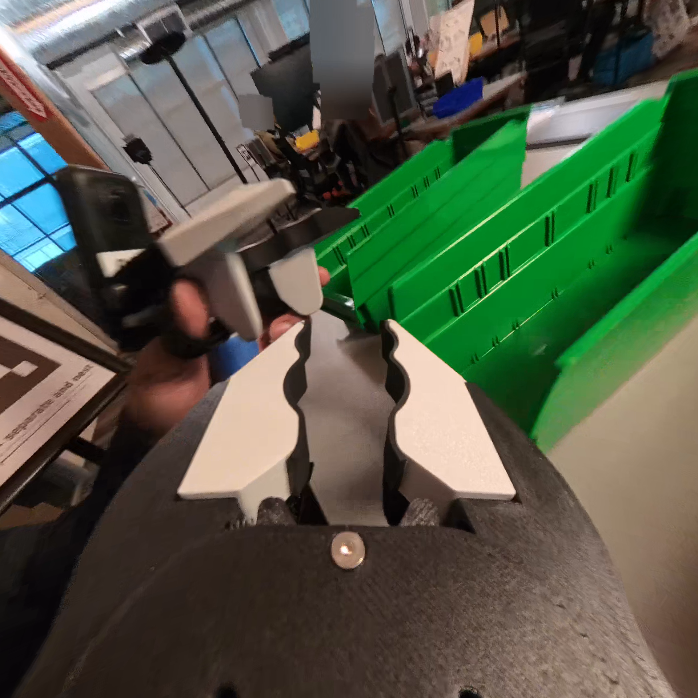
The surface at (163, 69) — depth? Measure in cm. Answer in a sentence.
Seen from the camera, the surface at (163, 69) lies at a depth of 483.5 centimeters.
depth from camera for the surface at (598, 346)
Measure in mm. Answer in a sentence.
The distance between the lens and the surface at (598, 346) is 109 millimeters.
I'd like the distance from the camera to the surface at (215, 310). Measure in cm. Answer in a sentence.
From the viewpoint of this photo, the surface at (215, 310) is 15.3 centimeters away.
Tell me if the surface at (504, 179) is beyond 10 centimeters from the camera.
yes
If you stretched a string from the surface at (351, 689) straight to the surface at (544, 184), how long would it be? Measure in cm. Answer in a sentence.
The straight-line distance between the surface at (351, 689) and the surface at (544, 184) is 26.2 centimeters.
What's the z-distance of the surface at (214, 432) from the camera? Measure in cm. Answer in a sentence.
The surface at (214, 432) lies at roughly 7.6 centimeters from the camera.
